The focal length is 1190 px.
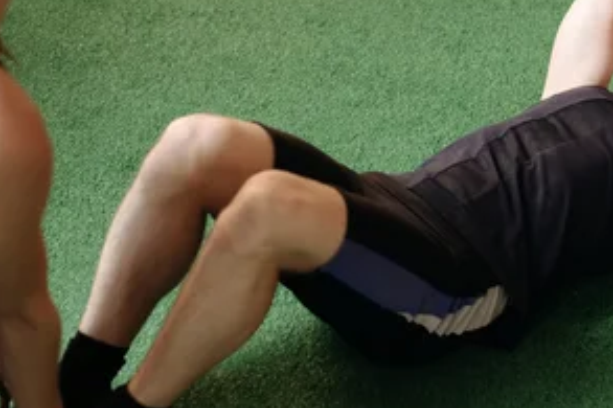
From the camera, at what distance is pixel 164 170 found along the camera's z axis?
143cm

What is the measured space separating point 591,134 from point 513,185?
16 centimetres

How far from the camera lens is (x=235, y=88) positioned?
2168 millimetres

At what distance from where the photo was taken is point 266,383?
158 cm

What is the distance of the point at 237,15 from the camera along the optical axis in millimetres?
2383

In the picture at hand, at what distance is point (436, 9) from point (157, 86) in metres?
0.62

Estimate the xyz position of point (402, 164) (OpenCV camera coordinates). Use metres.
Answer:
(0.16, -0.07, 1.97)

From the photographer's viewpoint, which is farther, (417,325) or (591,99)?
(591,99)

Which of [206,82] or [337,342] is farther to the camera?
[206,82]

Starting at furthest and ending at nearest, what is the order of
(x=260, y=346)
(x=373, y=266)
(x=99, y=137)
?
(x=99, y=137) > (x=260, y=346) > (x=373, y=266)

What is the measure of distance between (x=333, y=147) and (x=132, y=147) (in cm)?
34

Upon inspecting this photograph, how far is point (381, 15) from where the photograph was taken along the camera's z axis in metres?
2.39

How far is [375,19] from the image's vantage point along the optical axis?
237 cm

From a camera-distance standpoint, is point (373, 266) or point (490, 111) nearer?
point (373, 266)

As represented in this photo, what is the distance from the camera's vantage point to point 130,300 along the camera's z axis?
147cm

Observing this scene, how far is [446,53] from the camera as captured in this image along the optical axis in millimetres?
2265

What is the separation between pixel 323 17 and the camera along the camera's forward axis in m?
2.38

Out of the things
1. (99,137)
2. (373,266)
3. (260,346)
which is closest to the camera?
(373,266)

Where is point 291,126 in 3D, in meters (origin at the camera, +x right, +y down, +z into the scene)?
(-0.03, -0.13, 2.06)

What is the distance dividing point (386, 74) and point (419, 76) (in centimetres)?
6

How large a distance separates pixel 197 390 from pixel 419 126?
703 mm

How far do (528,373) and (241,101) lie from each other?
0.80 metres

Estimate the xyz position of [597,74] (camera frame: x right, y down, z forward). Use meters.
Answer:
(0.46, -0.20, 1.84)
